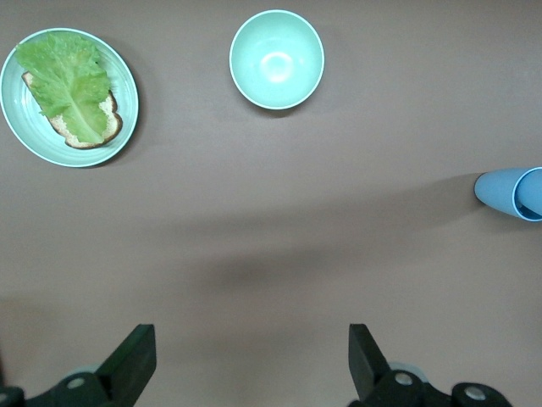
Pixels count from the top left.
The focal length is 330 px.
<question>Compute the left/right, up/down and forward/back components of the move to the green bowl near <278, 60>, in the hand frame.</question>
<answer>0.02 meters right, 0.26 meters up and 0.36 meters forward, gripper frame.</answer>
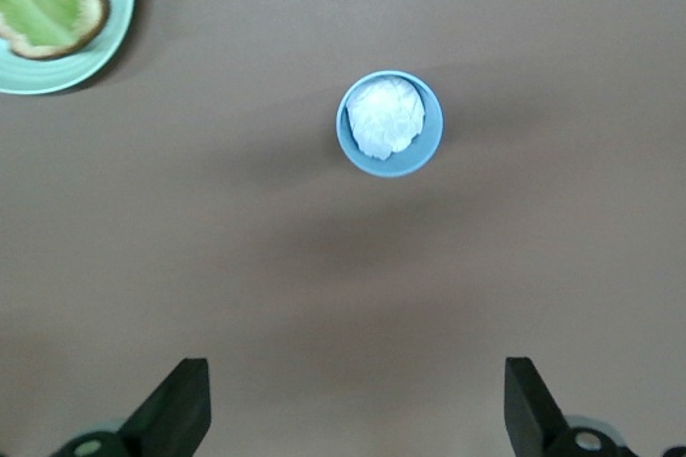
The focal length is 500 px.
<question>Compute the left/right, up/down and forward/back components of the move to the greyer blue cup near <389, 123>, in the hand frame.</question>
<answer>0.01 meters right, 0.09 meters up and 0.26 meters forward, gripper frame.</answer>
